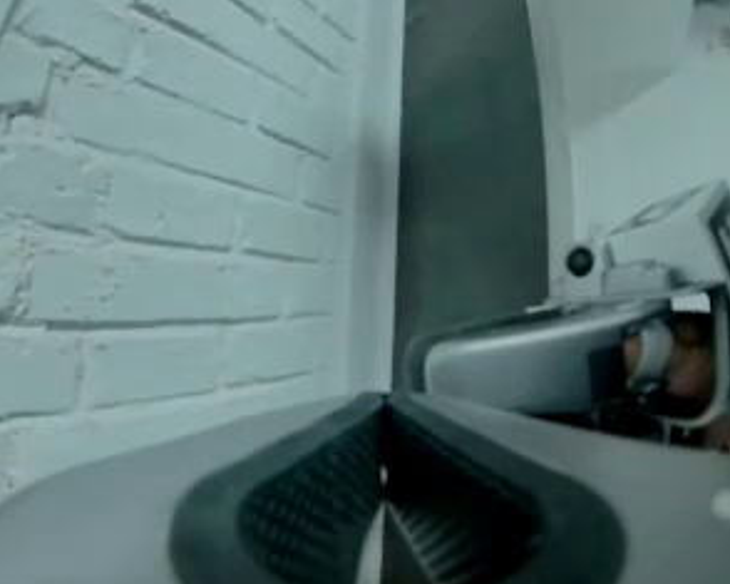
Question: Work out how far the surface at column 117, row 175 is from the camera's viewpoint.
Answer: approximately 24.1 centimetres

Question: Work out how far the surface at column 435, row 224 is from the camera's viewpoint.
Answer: approximately 47.7 centimetres

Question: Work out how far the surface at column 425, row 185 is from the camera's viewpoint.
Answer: approximately 48.4 centimetres

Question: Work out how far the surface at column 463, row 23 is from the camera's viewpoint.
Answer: approximately 44.4 centimetres

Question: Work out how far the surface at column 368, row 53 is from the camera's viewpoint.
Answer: approximately 49.5 centimetres

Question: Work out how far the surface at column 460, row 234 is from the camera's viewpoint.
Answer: approximately 45.8 centimetres

